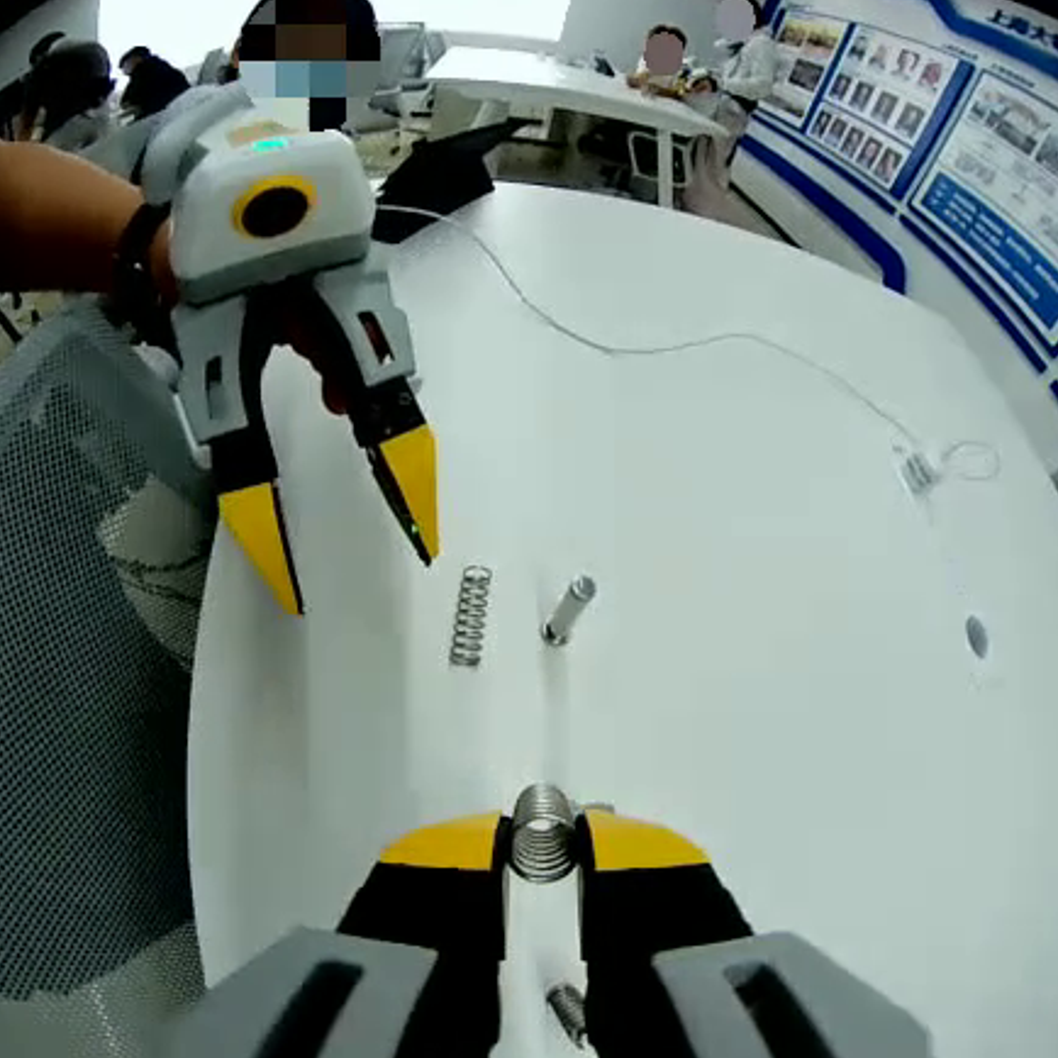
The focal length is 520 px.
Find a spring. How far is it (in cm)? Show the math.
Pixel: (469, 635)
Edge pixels: (464, 667), (477, 565)
Span in pixels = √((477 - 464)² + (667 - 565)²) = 103 px
True span ≈ 5.6 cm
Distance = focal length · true span / span in pixels = 520 · 5.6 / 103 = 28.3 cm
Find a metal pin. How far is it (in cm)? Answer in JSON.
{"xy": [581, 591], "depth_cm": 22.5}
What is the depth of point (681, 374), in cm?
40.7
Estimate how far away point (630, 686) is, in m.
0.27
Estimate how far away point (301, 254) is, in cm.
14.5
